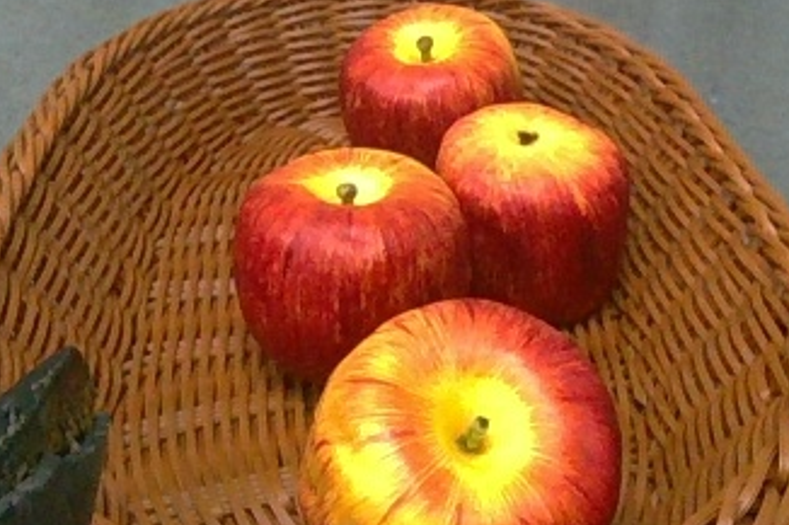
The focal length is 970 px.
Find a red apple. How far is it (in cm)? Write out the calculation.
Pixel: (434, 61)
Endpoints: (349, 135), (495, 22)
Span in the image = √((495 − 349)² + (135 − 22)²) = 185 px
Physical span ≈ 7.1 cm
Depth = focal length × physical span ÷ span in the image = 970 × 7.1 ÷ 185 = 37.2 cm
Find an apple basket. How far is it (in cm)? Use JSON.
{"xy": [90, 247], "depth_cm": 32.1}
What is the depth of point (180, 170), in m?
0.394
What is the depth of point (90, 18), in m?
0.577
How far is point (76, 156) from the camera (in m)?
0.337
